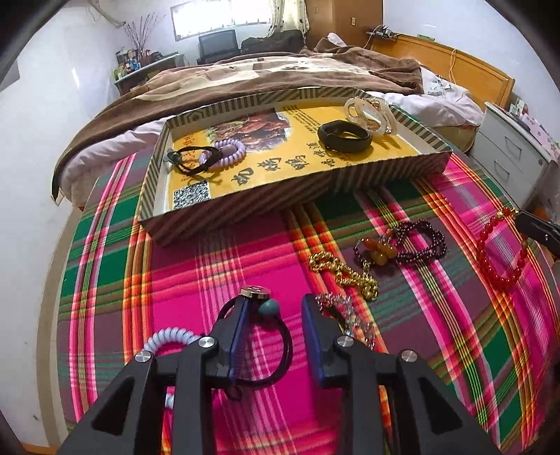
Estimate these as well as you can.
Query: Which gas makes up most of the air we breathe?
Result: Nitrogen
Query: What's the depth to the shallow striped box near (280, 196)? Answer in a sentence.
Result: The distance from the camera to the shallow striped box near (280, 196) is 15.6 centimetres.
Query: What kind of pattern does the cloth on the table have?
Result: Colourful plaid stripes
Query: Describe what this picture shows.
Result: Black gripper fingers reach over a table with a bright pink and green cloth, where hair ties and beaded bands lie around and inside a shallow box, with a bed behind it.
